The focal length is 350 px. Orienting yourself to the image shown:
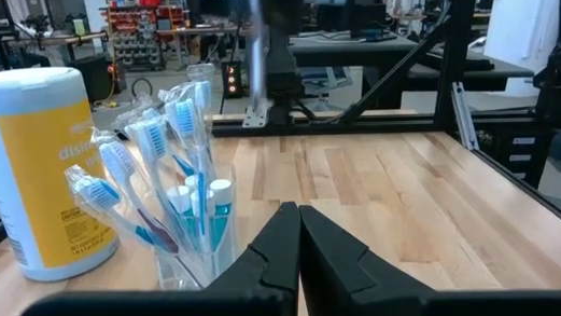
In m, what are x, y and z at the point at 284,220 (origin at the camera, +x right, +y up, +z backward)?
(0.001, -0.016, -0.092)

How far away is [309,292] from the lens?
86mm

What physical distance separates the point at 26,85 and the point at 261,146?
38.4 centimetres

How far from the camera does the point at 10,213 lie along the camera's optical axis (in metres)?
0.297

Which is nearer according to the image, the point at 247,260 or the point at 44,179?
the point at 247,260

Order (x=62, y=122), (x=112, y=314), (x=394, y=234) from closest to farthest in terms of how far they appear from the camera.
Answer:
(x=112, y=314)
(x=62, y=122)
(x=394, y=234)

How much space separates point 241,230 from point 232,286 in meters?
0.348

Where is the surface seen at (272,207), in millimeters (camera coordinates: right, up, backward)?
(-10, -62, -438)

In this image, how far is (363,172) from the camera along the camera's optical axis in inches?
20.30

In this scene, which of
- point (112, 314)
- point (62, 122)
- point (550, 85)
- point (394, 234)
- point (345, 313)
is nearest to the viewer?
point (112, 314)

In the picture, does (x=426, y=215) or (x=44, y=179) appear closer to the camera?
(x=44, y=179)

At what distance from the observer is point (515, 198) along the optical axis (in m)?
0.441

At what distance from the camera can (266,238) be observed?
79mm

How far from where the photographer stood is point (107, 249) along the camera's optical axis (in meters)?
0.351

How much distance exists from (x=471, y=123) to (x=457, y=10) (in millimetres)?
189

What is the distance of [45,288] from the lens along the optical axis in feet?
1.057

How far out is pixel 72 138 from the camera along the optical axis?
29.8 centimetres

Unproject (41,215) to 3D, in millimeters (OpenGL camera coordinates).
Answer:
(-213, -51, -300)

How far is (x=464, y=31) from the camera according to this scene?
597 mm

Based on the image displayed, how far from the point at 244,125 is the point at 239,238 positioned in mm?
307

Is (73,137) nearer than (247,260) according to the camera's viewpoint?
No

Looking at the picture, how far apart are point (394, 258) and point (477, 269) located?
0.247ft

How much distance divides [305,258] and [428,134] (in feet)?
2.011
